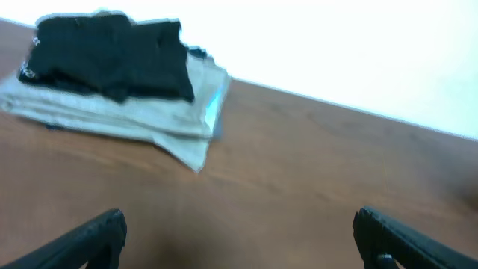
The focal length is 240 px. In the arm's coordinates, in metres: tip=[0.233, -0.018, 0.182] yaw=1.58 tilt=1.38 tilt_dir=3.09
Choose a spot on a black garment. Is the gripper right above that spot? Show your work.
Black garment: pixel (101, 55)
Where the gripper would land: below the picture
Error right in the picture: about -0.171 m
Error up in the picture: about 0.264 m
Picture right, in the arm's axes = (cos(yaw), sin(yaw)) = (cos(1.58), sin(1.58)) = (-0.009, 1.000)
Picture up, in the arm's axes = (-sin(yaw), cos(yaw)) = (-1.000, -0.009)
Move = error right * picture right + error up * picture up = -0.171 * (-0.009, 1.000) + 0.264 * (-1.000, -0.009) = (-0.262, -0.173) m
New position = tip + move = (0.233, -0.018) + (-0.262, -0.173) = (-0.029, -0.191) m
Length of the move = sqrt((-0.262)^2 + (-0.173)^2) = 0.314 m
Lined up (within 0.02 m)? 0.314 >= 0.02, so no
